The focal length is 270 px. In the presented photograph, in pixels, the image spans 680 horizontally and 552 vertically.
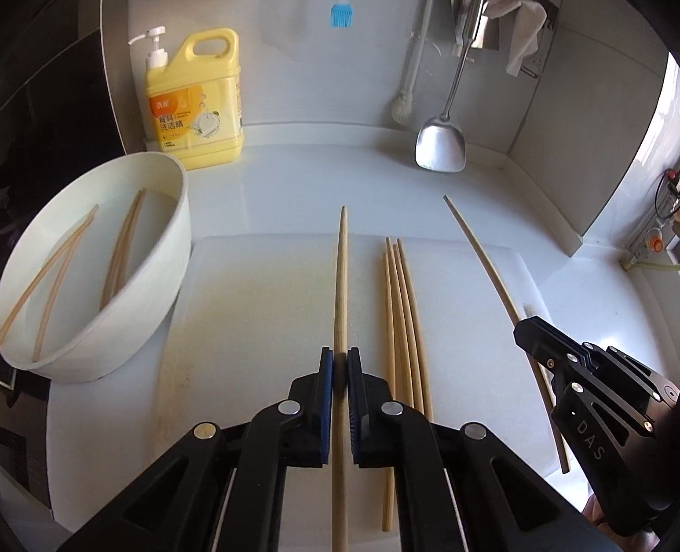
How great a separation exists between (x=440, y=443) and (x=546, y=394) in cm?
11.1

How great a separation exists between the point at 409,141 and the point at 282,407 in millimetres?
487

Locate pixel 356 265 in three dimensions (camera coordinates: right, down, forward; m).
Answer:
(0.016, -0.010, 0.253)

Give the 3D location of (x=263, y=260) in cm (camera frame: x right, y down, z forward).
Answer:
(-7.2, -1.5, 24.6)

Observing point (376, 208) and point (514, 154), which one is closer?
point (376, 208)

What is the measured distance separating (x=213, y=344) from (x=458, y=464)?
0.616 feet

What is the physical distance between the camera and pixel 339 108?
395mm

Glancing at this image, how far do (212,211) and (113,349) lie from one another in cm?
20.2

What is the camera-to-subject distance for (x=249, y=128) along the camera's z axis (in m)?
0.388

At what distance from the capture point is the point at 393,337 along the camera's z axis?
209 millimetres

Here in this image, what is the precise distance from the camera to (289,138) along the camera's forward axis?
1.365 ft

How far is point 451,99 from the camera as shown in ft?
1.095

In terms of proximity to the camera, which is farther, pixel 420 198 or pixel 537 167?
pixel 537 167

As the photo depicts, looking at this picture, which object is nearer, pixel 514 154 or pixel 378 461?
pixel 378 461

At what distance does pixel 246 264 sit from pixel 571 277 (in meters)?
0.461

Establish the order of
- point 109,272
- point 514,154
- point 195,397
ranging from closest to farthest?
point 195,397 < point 109,272 < point 514,154

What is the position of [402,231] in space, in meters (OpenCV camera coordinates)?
(0.072, -0.052, 0.304)

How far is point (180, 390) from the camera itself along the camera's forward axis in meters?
0.163

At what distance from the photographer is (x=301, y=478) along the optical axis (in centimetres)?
13.9

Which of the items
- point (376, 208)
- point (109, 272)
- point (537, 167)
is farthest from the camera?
point (537, 167)

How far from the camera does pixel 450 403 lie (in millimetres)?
180

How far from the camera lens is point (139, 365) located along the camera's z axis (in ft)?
0.571

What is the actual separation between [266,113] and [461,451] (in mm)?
484
